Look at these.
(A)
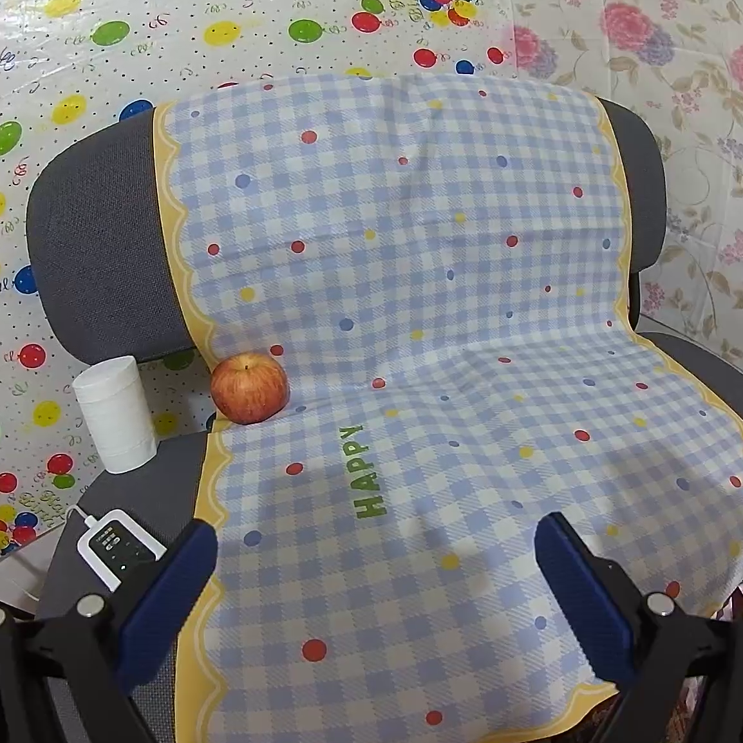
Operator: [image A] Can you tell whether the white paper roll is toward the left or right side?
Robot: Left
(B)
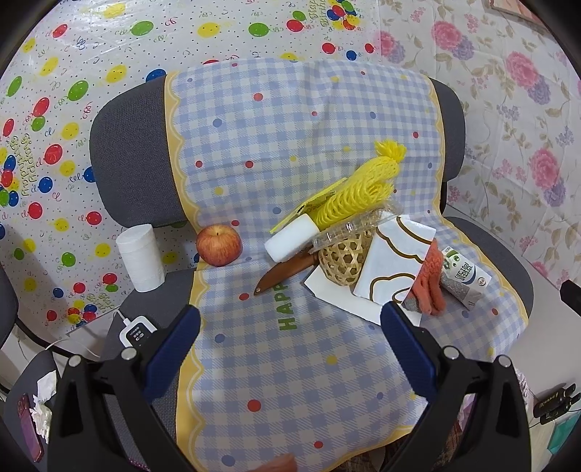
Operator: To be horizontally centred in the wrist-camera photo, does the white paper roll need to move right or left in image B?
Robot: Right
